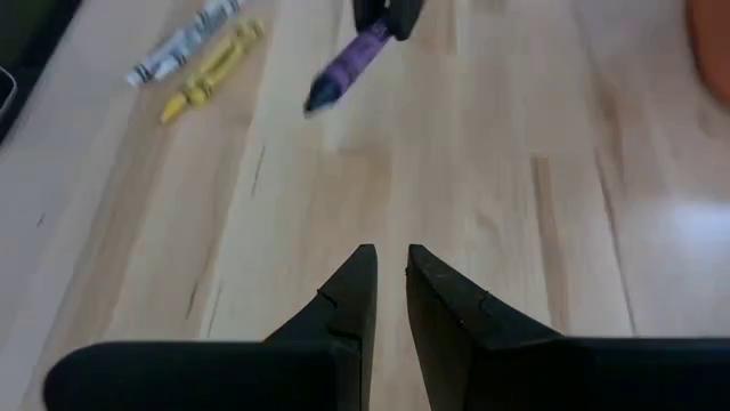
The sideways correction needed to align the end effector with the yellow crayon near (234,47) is 98 mm left.
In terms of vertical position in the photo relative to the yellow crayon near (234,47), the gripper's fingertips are further down.
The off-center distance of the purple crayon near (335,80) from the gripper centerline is 18 mm left.
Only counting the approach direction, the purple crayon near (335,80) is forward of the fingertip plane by 10 mm.
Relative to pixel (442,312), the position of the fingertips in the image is higher.
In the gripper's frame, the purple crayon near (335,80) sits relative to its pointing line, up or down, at 52 mm up.
